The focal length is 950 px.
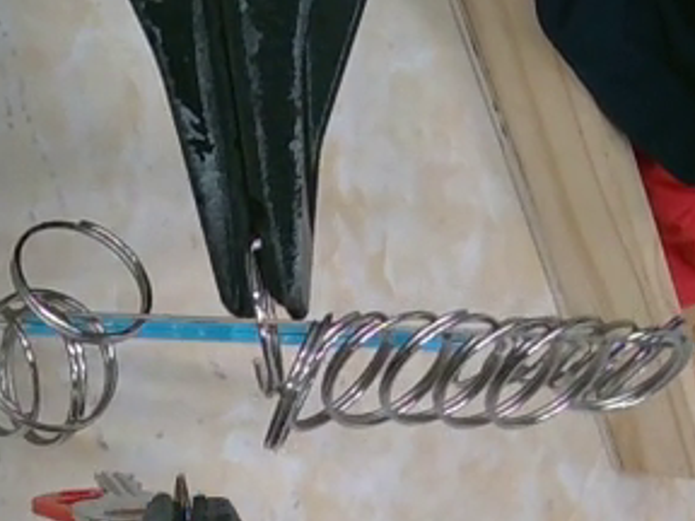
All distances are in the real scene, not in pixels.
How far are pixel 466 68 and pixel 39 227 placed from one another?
0.227m

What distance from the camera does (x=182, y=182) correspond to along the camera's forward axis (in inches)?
13.42

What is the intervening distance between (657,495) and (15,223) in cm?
39.0

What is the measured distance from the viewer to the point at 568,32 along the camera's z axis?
0.405m

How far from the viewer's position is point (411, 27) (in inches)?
16.86

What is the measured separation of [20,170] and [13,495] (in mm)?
105

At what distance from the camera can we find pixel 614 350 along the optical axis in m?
0.159

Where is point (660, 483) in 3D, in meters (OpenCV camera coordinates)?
(0.171, 0.124, 0.535)

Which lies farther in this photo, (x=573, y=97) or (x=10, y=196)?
(x=573, y=97)

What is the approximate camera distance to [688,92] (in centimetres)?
41.7

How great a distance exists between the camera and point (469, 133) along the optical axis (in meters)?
0.448

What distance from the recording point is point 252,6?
4.73 inches

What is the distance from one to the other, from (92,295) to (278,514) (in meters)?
0.114

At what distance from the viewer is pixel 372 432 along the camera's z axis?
393mm

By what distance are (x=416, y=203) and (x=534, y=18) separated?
8.8 centimetres

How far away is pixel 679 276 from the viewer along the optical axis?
0.501m

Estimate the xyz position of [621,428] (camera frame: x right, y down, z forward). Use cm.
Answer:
(13.7, 8.6, 49.2)

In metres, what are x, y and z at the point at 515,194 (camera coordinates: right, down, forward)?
(0.077, -0.030, 0.467)

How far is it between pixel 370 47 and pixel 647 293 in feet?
0.547
